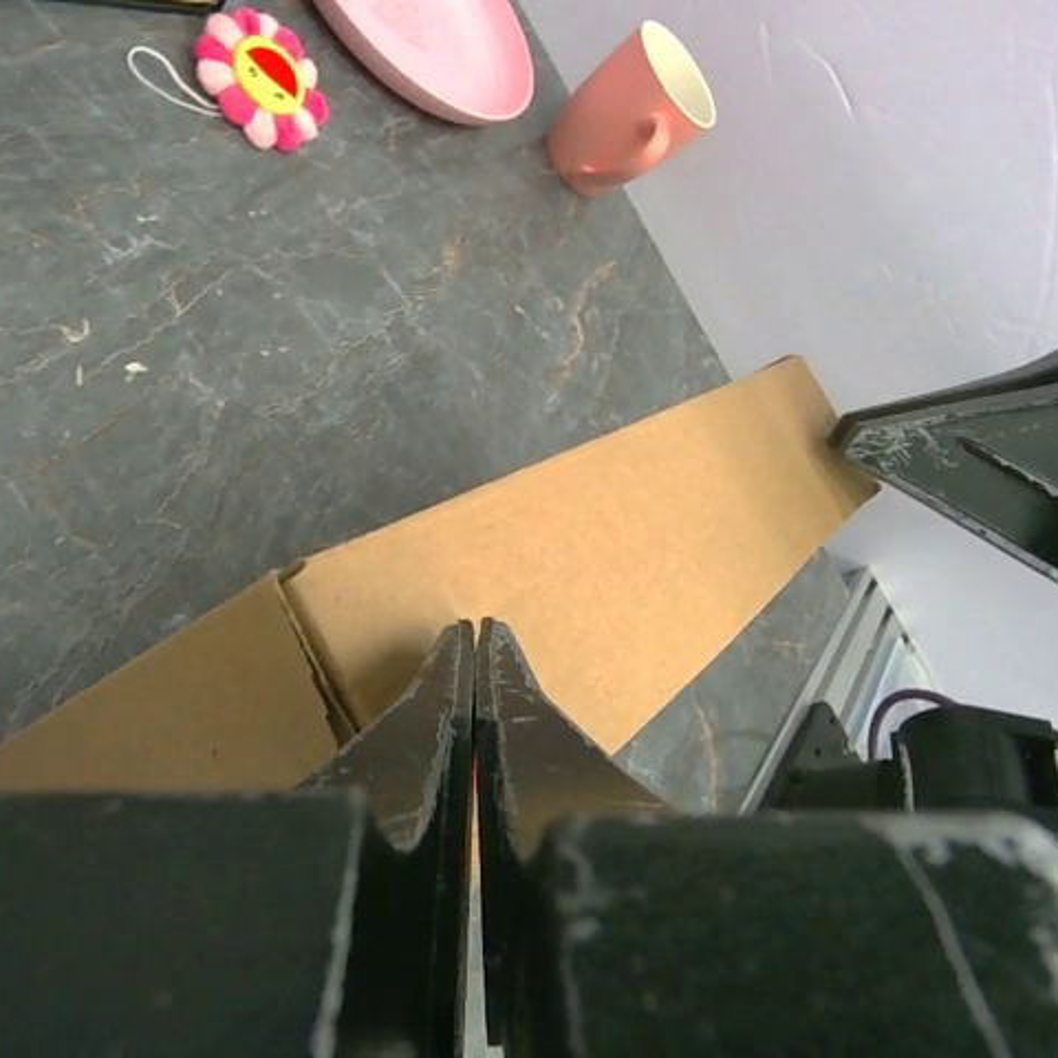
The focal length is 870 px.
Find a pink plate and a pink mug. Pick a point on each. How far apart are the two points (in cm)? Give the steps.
Pink plate: pixel (455, 56), depth ≈ 58.2 cm
Pink mug: pixel (644, 104), depth ≈ 56.7 cm
Difference across the image ≈ 13.2 cm
Depth difference = 58.2 − 56.7 = 1.5 cm
Straight-line distance = √(difference across the image² + depth difference²) = √(13.2² + 1.5²) = 13.3 cm
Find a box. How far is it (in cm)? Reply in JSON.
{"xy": [640, 545], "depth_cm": 20.3}
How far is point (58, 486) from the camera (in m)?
0.301
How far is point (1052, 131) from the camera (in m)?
0.579
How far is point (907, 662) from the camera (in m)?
0.767
